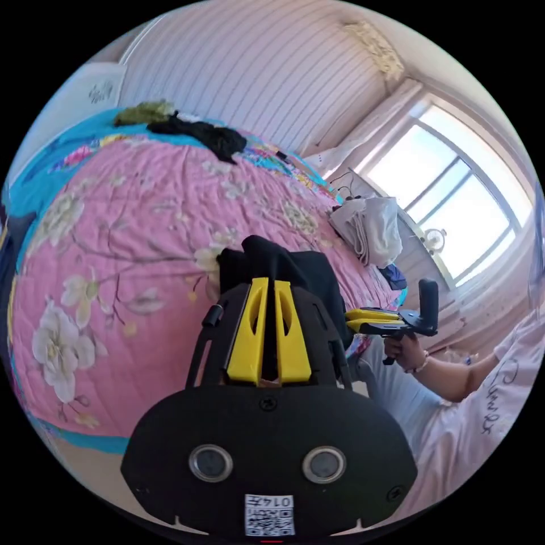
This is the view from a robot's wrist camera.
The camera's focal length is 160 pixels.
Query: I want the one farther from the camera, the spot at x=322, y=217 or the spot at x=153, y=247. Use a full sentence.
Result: Comparing the spot at x=153, y=247 and the spot at x=322, y=217, the more distant object is the spot at x=322, y=217.
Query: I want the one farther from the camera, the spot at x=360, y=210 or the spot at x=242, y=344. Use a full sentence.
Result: Comparing the spot at x=242, y=344 and the spot at x=360, y=210, the more distant object is the spot at x=360, y=210.
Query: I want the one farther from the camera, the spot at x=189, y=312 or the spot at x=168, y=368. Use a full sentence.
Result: Comparing the spot at x=168, y=368 and the spot at x=189, y=312, the more distant object is the spot at x=189, y=312.
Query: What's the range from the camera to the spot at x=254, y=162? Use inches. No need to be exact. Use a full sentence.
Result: From the viewpoint of this photo, the spot at x=254, y=162 is 28 inches away.
